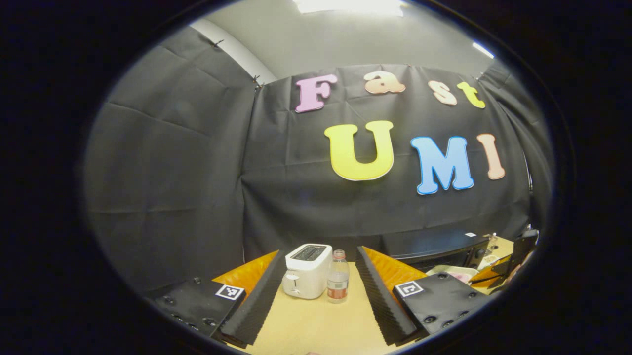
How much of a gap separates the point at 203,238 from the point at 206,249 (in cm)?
5.8

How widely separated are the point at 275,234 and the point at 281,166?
431mm

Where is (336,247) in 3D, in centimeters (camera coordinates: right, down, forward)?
(10.3, 37.7, 71.3)

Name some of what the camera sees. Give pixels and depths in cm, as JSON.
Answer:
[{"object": "white toaster", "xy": [307, 271], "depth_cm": 38.6}, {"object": "small bottle", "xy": [338, 276], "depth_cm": 35.5}, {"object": "black electric oven", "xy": [434, 246], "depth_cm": 32.4}]

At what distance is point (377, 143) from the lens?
0.713 meters

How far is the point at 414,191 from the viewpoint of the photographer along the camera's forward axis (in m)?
0.636

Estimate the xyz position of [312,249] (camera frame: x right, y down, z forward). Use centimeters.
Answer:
(-1.3, 29.9, 55.5)

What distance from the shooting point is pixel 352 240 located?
693 millimetres

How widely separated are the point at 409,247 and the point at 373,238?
303 millimetres

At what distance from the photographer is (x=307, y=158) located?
31.87 inches

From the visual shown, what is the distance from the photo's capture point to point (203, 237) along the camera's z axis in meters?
0.532

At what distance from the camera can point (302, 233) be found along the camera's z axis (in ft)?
2.524

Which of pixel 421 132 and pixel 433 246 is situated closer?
pixel 433 246

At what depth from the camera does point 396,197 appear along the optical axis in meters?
0.659

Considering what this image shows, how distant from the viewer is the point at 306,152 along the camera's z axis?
2.690ft

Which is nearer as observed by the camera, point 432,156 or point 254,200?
point 432,156

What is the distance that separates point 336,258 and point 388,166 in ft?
1.702

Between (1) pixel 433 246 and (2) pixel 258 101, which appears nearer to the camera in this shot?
(1) pixel 433 246
